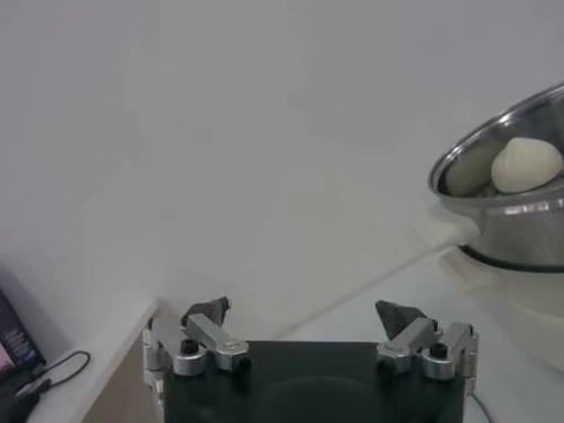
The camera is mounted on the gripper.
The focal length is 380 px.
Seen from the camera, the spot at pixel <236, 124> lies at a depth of 27.0 inches.
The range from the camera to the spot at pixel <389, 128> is 26.8 inches.
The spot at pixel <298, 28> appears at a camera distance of 25.6 inches.
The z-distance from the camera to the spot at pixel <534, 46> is 25.6 inches.
